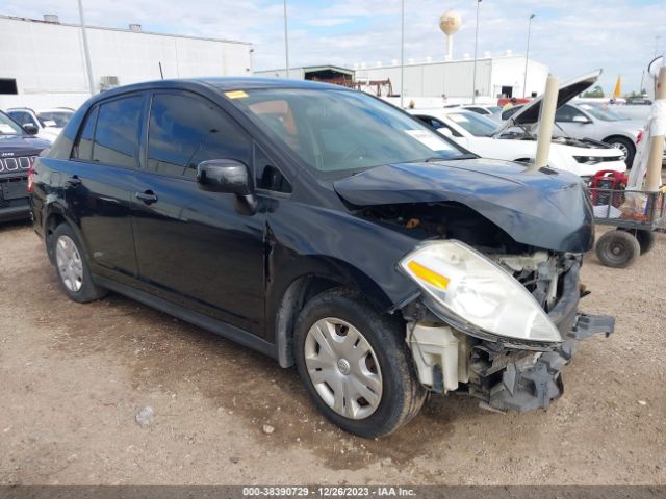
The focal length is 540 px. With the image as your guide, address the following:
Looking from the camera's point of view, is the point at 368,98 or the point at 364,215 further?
the point at 368,98

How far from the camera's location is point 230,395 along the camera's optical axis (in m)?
3.13

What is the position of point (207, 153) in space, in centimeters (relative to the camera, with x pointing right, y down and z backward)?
(-73, -56, -315)

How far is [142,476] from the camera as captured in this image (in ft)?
8.10

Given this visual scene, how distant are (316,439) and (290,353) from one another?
0.47m

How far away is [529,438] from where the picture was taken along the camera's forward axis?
2688mm

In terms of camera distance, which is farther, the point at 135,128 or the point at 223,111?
the point at 135,128

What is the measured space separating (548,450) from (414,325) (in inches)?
38.7

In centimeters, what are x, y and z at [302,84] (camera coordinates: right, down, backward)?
(-21, -112, -367)

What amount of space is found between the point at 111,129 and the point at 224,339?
1.76 m

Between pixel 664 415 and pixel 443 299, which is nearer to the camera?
pixel 443 299

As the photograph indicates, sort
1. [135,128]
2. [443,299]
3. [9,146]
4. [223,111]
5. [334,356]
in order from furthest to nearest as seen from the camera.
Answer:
[9,146] > [135,128] > [223,111] > [334,356] > [443,299]

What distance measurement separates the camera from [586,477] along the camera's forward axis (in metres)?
2.39

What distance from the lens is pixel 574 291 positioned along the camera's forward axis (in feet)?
9.33

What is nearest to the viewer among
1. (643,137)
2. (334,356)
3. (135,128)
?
(334,356)

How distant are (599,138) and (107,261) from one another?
459 inches

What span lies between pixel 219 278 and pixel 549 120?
3.05 meters

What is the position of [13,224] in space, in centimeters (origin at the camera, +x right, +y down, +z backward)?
(-477, -38, -803)

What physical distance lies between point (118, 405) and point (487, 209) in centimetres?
228

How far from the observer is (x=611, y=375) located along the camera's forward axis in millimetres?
3248

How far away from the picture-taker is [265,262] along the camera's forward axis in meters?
2.83

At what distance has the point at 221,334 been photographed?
3258 mm

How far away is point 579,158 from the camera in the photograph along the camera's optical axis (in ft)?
27.3
